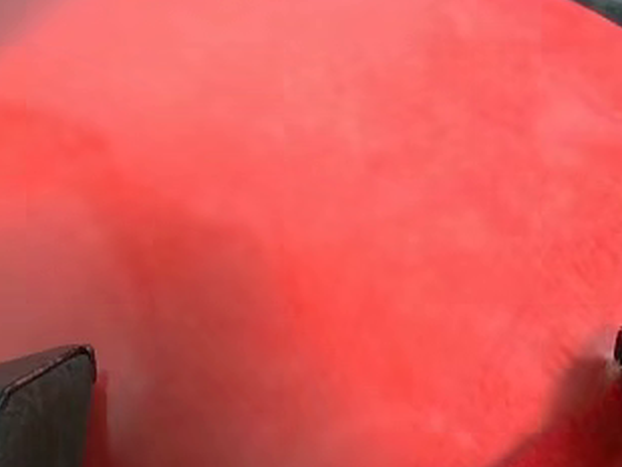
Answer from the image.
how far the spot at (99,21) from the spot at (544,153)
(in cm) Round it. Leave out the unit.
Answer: 8
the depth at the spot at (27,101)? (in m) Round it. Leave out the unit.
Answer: 0.13
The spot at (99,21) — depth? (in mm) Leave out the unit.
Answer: 142
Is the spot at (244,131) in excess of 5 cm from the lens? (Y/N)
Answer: Y
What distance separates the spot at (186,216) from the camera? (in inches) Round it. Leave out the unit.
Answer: 5
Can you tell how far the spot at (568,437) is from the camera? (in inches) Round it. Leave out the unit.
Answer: 4
